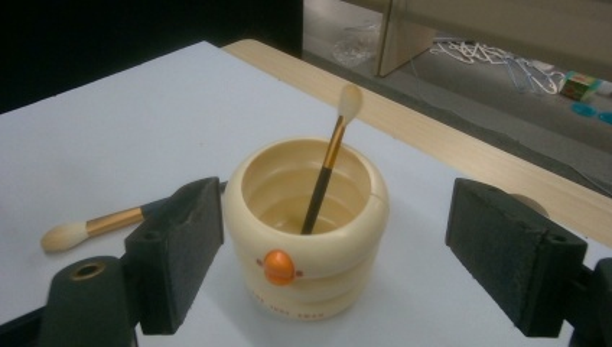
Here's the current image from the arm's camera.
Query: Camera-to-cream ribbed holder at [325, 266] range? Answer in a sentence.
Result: Seen from the camera, the cream ribbed holder at [325, 266] lies at a depth of 16.7 centimeters.
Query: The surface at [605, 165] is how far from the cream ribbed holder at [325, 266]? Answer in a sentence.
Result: The distance from the cream ribbed holder at [325, 266] to the surface at [605, 165] is 167.5 centimeters.
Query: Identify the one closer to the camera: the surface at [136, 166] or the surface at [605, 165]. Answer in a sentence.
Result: Looking at the surface at [136, 166] and the surface at [605, 165], what sits nearer the lens is the surface at [136, 166].
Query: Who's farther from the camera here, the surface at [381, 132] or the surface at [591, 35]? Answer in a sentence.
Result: Ranking the surface at [381, 132] and the surface at [591, 35] by depth, the farther comes out as the surface at [591, 35].
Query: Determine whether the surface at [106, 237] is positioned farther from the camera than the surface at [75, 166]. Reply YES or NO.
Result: NO
